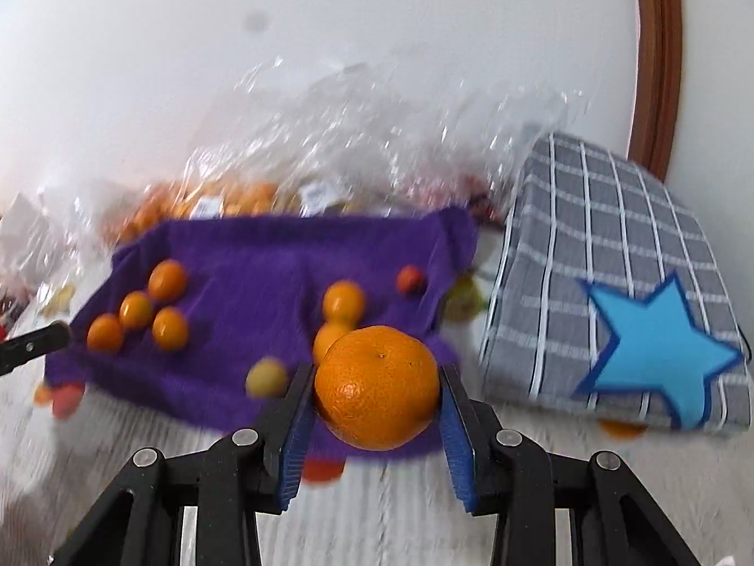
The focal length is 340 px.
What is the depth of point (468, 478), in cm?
6.8
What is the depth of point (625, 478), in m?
0.054
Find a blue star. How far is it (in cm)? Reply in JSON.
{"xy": [655, 349], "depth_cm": 18.3}
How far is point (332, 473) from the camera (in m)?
0.174
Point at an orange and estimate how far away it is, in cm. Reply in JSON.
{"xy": [377, 389], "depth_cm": 9.6}
